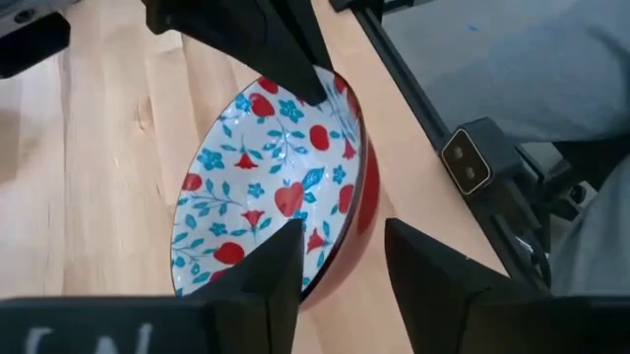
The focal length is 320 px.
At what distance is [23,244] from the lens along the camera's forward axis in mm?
282

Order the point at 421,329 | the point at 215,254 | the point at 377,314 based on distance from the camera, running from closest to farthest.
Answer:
the point at 421,329 → the point at 215,254 → the point at 377,314

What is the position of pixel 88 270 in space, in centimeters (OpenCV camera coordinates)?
(-19.5, 7.7, 26.8)

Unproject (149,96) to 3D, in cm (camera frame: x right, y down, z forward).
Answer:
(-18.1, -9.0, 34.0)

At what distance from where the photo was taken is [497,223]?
23.9 centimetres

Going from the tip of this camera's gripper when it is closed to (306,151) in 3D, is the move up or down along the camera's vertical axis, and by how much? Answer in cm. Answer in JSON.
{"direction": "up", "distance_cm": 3.4}

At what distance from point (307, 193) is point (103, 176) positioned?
0.808ft

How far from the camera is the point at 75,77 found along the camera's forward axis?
36.0 centimetres

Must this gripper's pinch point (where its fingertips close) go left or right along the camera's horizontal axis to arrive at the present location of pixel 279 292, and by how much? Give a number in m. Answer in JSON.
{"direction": "left", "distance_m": 0.018}

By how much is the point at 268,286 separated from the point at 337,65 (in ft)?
1.026

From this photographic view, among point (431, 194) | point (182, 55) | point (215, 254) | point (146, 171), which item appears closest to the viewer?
point (215, 254)

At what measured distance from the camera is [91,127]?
0.329m

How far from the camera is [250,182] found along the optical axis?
0.177m

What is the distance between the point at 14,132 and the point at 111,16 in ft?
0.590

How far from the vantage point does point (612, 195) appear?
46.5 cm

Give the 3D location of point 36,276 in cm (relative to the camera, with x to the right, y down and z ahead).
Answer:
(-23.9, 8.2, 26.9)

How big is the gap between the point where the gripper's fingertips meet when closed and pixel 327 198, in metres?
0.043

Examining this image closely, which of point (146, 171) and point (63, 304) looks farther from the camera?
point (146, 171)

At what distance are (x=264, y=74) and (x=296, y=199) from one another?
0.063 m

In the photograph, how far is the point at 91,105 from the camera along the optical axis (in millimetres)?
341

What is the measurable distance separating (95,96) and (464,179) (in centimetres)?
38.1

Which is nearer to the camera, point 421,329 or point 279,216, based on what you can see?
point 421,329

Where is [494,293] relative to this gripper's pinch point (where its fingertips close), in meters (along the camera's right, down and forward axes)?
(0.022, 0.002, -0.052)

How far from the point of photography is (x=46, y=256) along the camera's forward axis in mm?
276

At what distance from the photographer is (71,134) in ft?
1.074

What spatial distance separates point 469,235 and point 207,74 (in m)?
0.305

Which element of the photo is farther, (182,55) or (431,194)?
(182,55)
